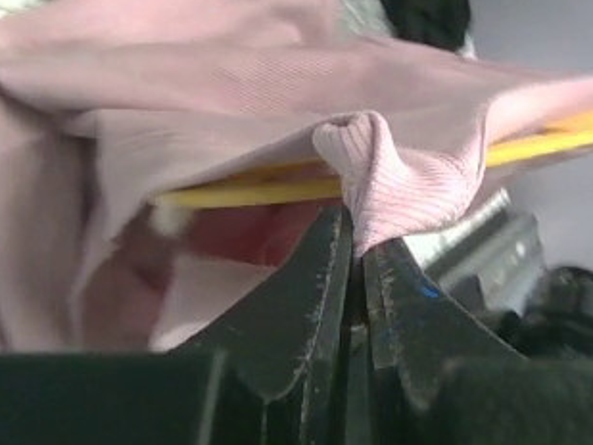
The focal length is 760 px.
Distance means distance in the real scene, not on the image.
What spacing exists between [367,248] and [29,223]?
174mm

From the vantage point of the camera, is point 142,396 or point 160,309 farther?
point 160,309

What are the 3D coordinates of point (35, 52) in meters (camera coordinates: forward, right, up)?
(0.308, -0.105, 0.069)

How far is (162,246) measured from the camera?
23.6 cm

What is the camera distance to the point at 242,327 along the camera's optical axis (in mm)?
88

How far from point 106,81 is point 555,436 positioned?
0.833ft

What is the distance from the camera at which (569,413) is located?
0.105 ft

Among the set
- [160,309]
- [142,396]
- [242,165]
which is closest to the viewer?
[142,396]

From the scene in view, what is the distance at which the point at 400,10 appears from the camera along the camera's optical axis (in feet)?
1.960

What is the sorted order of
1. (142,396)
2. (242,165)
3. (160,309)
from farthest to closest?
(160,309) → (242,165) → (142,396)

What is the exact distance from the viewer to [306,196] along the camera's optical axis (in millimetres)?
181

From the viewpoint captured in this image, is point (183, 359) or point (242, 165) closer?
point (183, 359)

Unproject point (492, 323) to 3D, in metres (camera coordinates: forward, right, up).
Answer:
(0.567, 0.147, -0.075)

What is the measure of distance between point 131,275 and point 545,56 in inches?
24.65

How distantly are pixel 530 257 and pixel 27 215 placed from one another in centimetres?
65.1

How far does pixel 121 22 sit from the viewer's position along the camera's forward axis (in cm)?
35.6

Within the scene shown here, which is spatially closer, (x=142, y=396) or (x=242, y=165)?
(x=142, y=396)

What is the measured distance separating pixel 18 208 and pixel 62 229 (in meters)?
0.016

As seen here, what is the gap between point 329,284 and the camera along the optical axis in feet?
0.335

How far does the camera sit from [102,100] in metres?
0.264

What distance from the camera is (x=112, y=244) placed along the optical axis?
0.773 ft

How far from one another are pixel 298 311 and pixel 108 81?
0.195 meters

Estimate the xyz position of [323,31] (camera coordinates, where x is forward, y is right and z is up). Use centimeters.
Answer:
(48.2, 1.7, 12.4)
